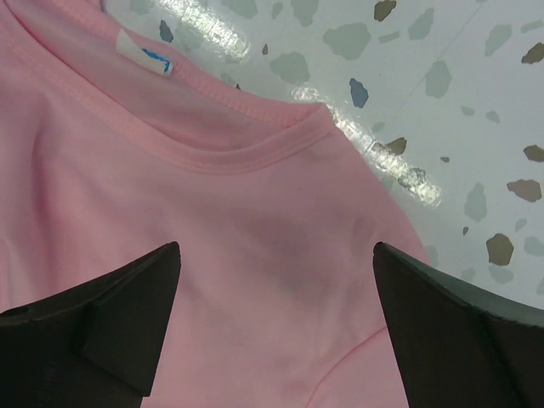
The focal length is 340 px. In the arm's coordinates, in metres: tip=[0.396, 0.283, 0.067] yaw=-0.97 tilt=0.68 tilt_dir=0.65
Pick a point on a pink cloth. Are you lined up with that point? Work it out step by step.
Pink cloth: at (125, 159)
Spot straight below the gripper: (279, 222)
Offset right in the picture ~ -0.091 m
Offset up in the picture ~ 0.037 m
Picture right, in the arm's axes = (cos(yaw), sin(yaw)) = (cos(-0.97), sin(-0.97)) = (0.565, -0.825)
Picture up, in the arm's axes = (-sin(yaw), cos(yaw)) = (0.825, 0.565)
Move = offset right * picture right + offset up * picture up = -0.091 * (0.565, -0.825) + 0.037 * (0.825, 0.565) = (-0.021, 0.096) m
New position = tip + move = (0.396, 0.283) + (-0.021, 0.096) = (0.375, 0.379) m
Distance to move = sqrt((-0.021)**2 + 0.096**2) = 0.098 m
Lined up (within 0.02 m)? 0.098 >= 0.02, so no
